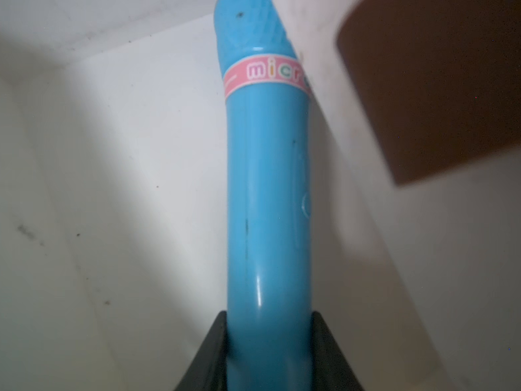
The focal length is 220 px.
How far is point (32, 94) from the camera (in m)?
0.123
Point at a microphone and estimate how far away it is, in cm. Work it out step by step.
Position in the image: (268, 206)
Edge pixels: (227, 200), (309, 197)
Size in the image = sqrt((309 - 227)**2 + (200 - 197)**2) = 82 px
True size ~ 3.0 cm
Depth = focal length * true size / size in the image = 220 * 3.0 / 82 = 8.0 cm
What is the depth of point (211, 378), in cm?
6.4
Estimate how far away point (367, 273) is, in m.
0.135
